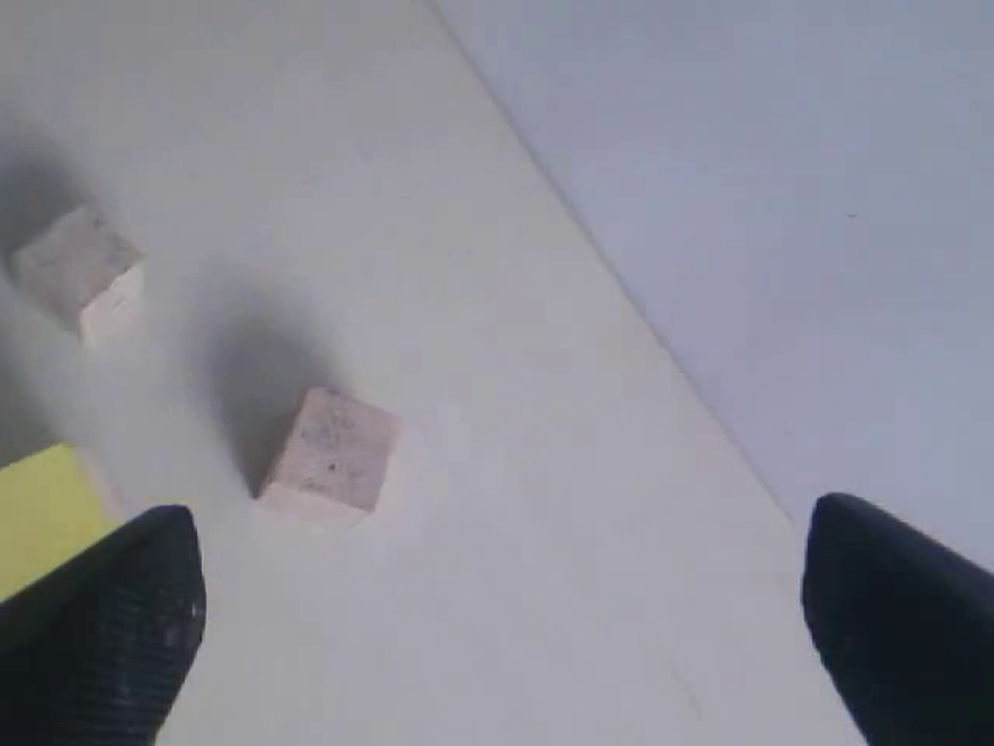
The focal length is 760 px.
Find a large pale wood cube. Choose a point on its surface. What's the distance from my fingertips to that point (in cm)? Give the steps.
Where the fingertips would meet: pixel (503, 559), depth ≈ 12.0 cm
Large pale wood cube: pixel (330, 470), depth ≈ 36.1 cm
Forward = object depth − fingertip depth = 36.1 − 12.0 = 24.1 cm
Right of the fingertips ≈ -7.9 cm
Down from the fingertips ≈ 2.5 cm
Total distance = √(forward² + right² + down²) = √(24.1² + (-7.9)² + 2.5²) = 25.5 cm
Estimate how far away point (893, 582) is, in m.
0.10
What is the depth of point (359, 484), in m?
0.36
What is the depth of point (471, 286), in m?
0.49
